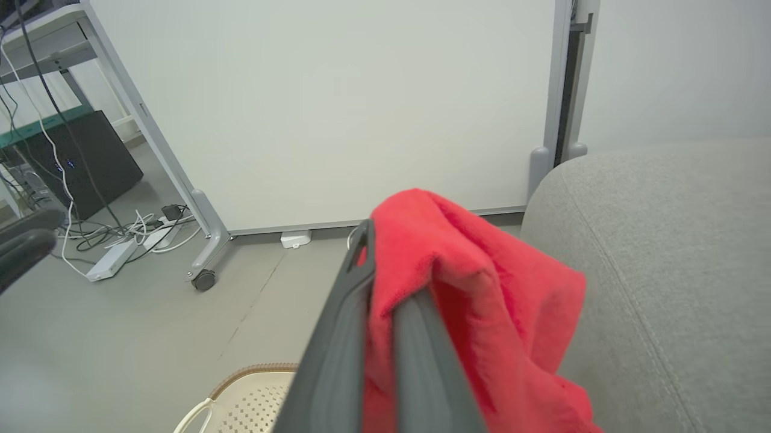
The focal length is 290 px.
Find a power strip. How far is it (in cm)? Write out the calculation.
Pixel: (111, 262)
Endpoints: (93, 281), (132, 239)
Size in the image = √((132 - 93)² + (281 - 239)²) = 57 px
Actual size ≈ 20.2 cm
Distance from the camera = focal length × actual size / size in the image = 290 × 20.2 / 57 = 102.8 cm
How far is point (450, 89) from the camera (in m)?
0.633
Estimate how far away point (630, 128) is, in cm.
63.0
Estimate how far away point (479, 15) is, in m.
0.547
